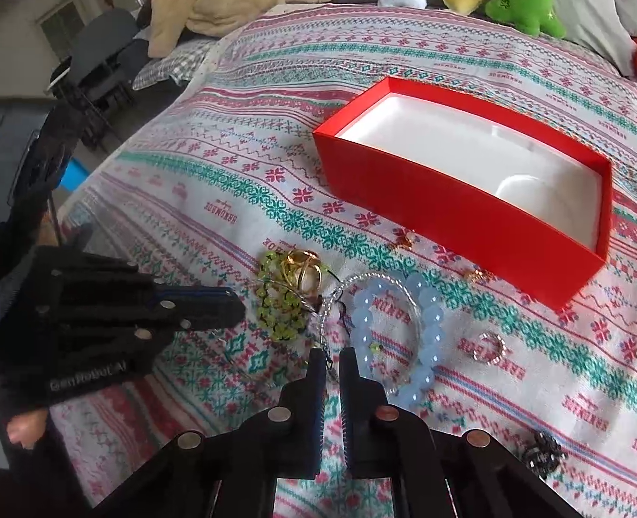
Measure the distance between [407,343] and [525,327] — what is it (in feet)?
0.224

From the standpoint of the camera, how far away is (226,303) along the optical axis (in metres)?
0.151

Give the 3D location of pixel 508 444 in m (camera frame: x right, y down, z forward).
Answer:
(0.092, 0.089, 0.099)

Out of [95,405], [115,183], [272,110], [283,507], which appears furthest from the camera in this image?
[115,183]

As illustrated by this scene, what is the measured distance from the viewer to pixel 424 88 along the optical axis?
0.595 feet

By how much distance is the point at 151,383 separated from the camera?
0.154 meters

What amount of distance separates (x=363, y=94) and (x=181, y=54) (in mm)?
955

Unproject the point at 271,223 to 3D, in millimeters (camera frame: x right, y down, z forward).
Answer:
(-33, -25, 206)

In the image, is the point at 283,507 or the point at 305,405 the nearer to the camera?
the point at 305,405

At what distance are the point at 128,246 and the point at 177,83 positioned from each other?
0.780 meters

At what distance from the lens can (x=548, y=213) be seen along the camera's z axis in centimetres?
12.6

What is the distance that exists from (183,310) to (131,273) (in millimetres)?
46

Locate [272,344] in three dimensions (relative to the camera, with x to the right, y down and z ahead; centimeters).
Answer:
(-2.7, 4.9, 16.1)

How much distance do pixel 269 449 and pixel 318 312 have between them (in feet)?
0.337

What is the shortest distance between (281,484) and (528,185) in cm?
21.0

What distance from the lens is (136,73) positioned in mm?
968

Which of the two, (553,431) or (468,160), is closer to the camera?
(553,431)

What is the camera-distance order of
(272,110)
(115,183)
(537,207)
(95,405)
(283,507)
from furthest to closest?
(115,183), (272,110), (95,405), (537,207), (283,507)

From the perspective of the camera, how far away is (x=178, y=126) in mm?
329

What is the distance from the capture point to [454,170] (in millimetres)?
154

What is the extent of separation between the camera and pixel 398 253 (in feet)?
0.566

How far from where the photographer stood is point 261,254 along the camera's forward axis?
0.194m

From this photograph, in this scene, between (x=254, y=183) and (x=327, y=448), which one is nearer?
(x=327, y=448)
